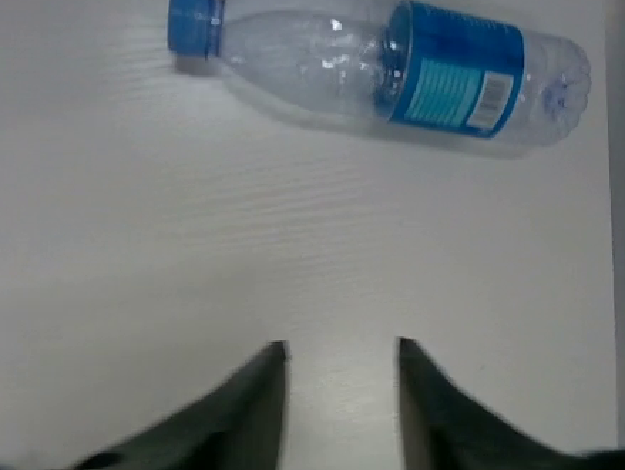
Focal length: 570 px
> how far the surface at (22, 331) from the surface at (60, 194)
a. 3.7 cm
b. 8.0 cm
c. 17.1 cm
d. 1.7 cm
b.
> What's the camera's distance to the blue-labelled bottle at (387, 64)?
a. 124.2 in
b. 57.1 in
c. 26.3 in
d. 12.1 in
d.
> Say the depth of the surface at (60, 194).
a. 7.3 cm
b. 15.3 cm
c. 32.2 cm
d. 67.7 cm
c.
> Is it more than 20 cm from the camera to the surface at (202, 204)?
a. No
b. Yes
b.
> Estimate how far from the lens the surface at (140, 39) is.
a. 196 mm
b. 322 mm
b.
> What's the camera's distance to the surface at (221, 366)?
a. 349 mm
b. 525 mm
a.
